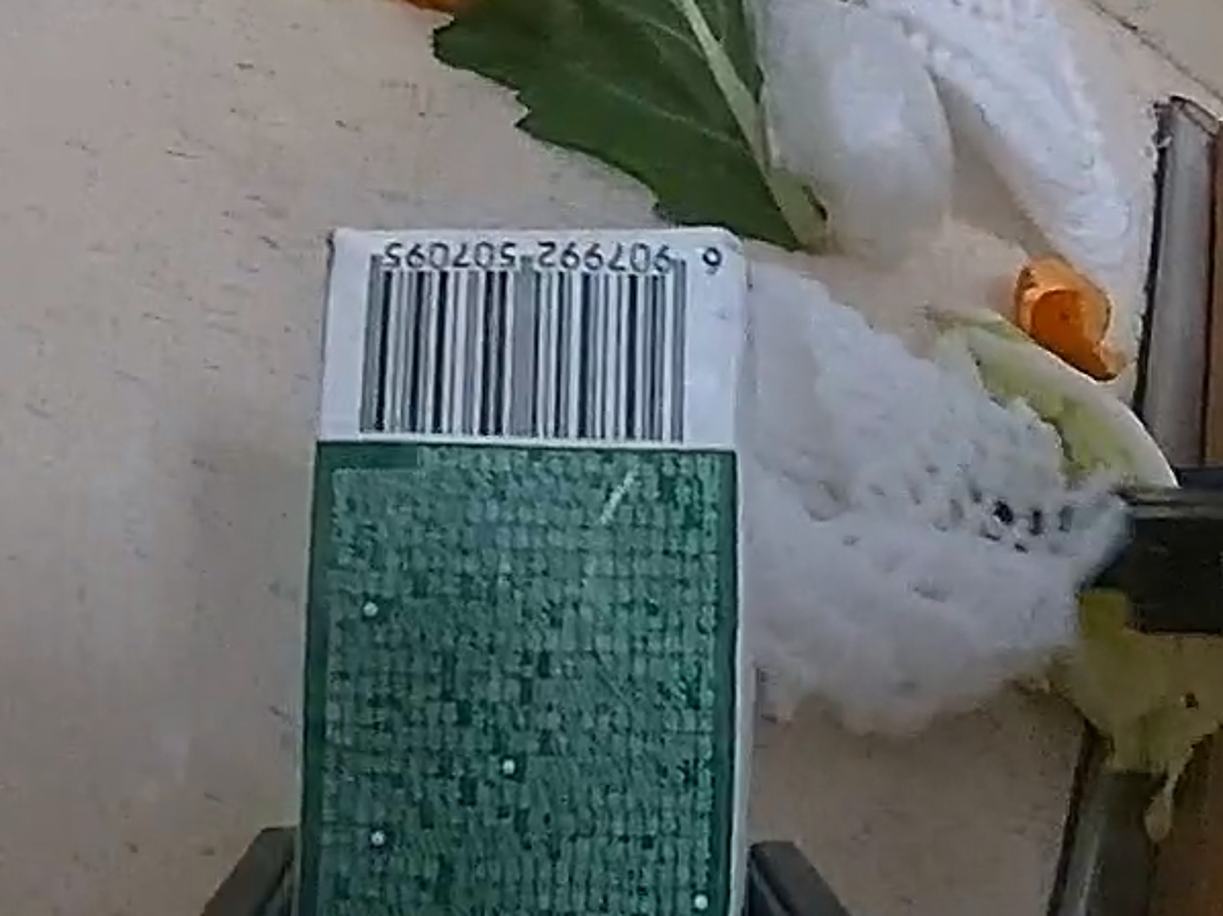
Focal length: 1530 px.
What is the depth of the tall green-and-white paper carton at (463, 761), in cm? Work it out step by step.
True size ≈ 3.7 cm
Edges: (301, 755), (743, 772)
Size in the image = sqrt((743 - 301)^2 + (772 - 755)^2) = 442 px
Distance = focal length * true size / size in the image = 1530 * 3.7 / 442 = 12.8 cm
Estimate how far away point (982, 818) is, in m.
0.264
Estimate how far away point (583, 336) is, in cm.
12.9
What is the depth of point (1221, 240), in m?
0.440
